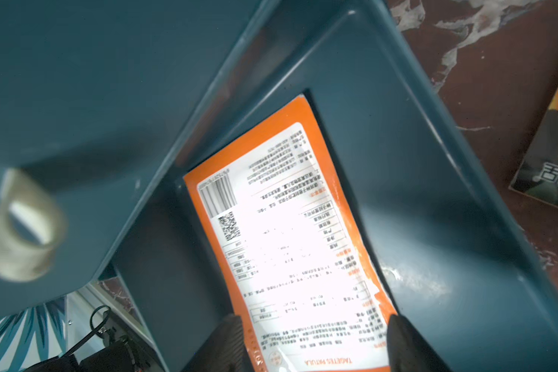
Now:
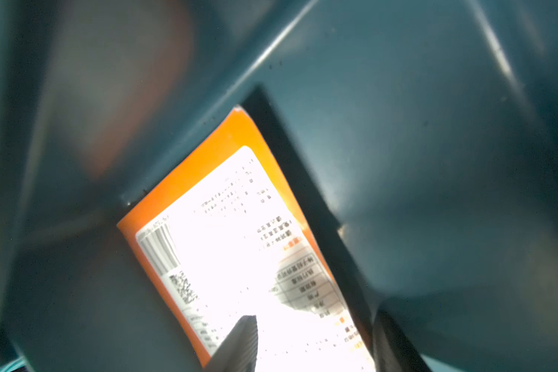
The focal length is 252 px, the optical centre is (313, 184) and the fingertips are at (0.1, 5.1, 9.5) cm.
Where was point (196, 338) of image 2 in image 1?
[229, 270]
